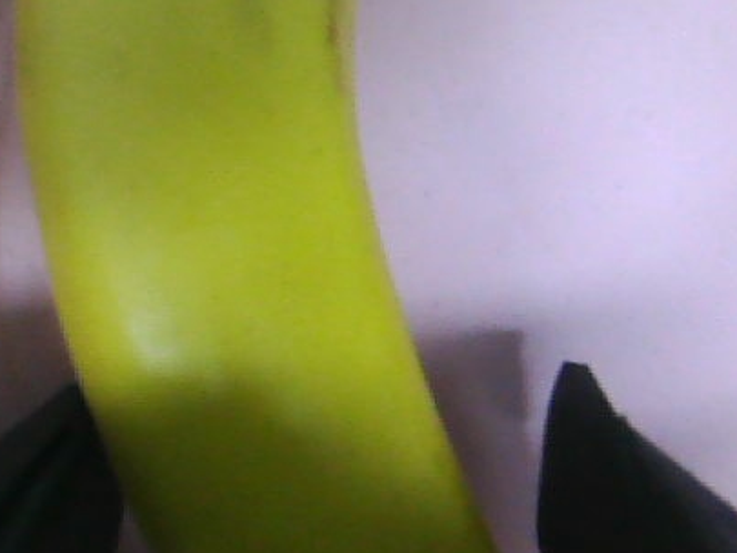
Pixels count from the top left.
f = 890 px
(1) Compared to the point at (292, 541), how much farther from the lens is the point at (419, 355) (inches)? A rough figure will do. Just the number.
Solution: 2
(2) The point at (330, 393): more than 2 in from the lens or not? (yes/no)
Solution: Yes
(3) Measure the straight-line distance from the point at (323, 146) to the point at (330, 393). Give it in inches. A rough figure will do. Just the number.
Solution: 1
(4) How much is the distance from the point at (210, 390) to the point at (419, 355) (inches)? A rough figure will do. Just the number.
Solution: 2
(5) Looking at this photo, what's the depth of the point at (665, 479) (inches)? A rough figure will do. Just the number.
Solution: 4
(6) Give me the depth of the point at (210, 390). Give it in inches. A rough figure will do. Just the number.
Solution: 4
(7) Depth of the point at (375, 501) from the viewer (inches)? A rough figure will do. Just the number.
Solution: 4
